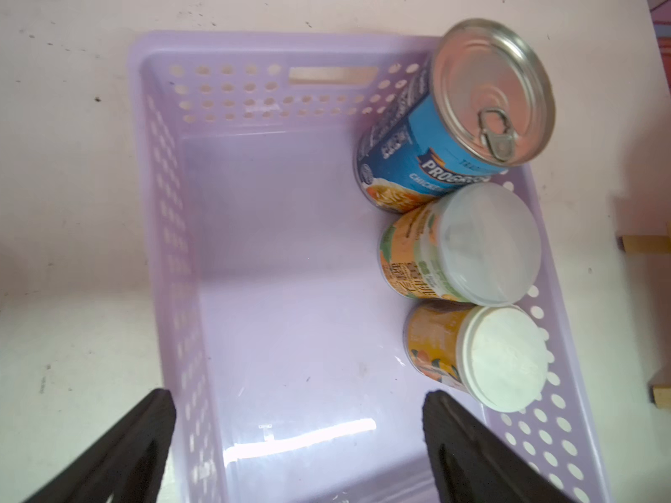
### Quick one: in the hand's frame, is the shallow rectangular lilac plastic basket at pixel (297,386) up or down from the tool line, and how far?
Shift 10.6 centimeters down.

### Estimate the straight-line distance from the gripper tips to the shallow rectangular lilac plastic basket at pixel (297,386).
It's 13.9 centimeters.

